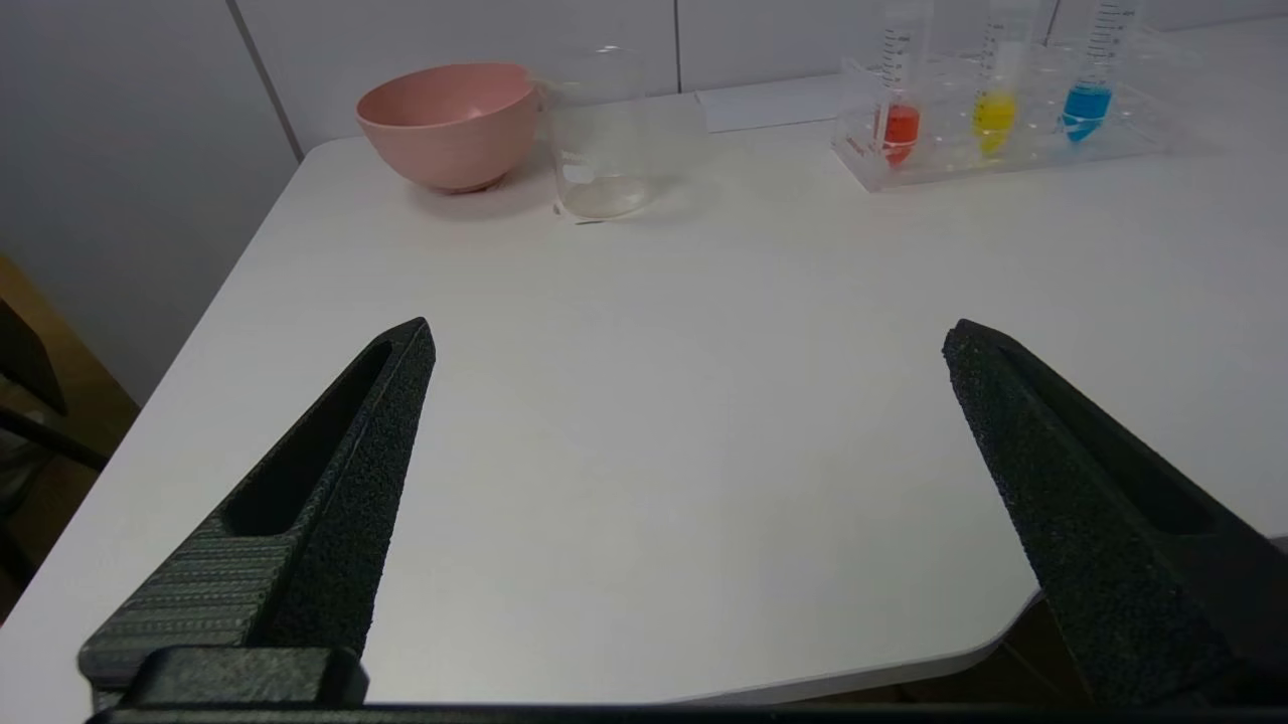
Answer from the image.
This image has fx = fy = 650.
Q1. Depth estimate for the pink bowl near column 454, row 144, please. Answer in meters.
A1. 0.485 m

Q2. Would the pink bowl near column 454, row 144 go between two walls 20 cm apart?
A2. yes

